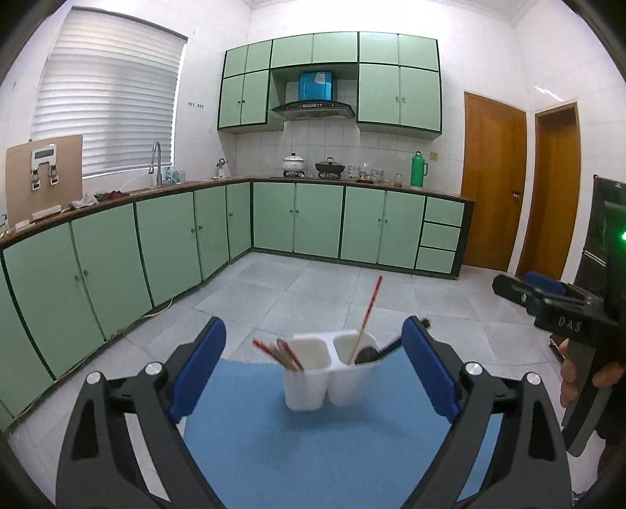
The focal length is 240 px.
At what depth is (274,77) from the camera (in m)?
2.06

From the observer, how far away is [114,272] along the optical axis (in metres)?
0.98

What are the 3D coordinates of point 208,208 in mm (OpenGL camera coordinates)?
(-822, 378, -1704)

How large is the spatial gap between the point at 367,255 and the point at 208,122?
2.21 m

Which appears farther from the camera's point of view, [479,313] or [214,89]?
[214,89]

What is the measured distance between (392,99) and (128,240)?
7.568 ft

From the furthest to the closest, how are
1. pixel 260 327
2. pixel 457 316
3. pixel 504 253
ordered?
pixel 504 253 > pixel 457 316 > pixel 260 327

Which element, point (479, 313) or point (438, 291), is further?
point (438, 291)

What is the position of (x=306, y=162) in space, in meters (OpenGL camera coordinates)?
(-0.096, 1.090, -2.624)

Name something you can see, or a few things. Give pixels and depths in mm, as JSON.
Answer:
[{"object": "white two-compartment utensil holder", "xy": [331, 374], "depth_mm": 313}, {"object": "dark spoon", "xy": [372, 352], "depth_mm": 326}, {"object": "blue mat", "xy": [313, 446], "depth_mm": 284}]

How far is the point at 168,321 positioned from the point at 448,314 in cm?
190.8

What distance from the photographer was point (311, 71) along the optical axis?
77.88 inches

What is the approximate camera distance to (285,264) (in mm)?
2263

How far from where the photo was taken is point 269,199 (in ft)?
7.61

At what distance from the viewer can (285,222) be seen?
235.5 centimetres

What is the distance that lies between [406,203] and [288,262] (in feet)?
4.05

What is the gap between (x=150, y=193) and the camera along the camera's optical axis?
115.5 centimetres

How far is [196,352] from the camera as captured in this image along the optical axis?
0.291 ft
